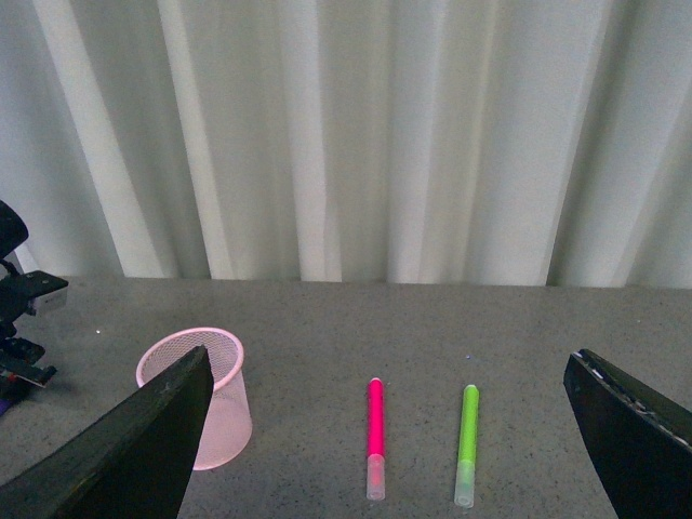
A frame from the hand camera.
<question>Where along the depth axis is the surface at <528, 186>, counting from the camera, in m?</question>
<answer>0.59</answer>
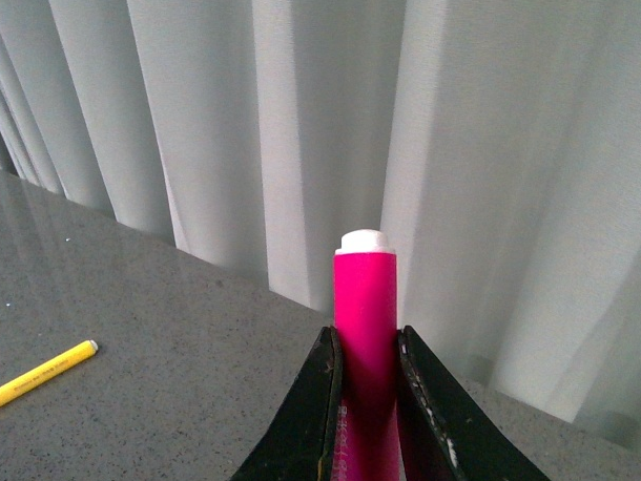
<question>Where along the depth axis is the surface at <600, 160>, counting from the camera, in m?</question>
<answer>0.28</answer>
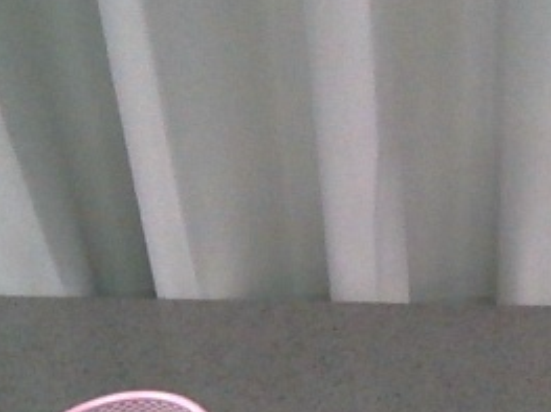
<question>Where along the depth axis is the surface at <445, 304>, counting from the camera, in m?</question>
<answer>0.65</answer>
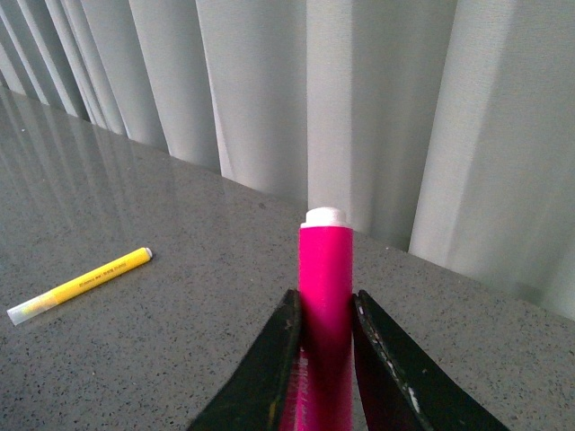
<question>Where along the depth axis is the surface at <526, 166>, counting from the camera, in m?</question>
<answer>0.30</answer>
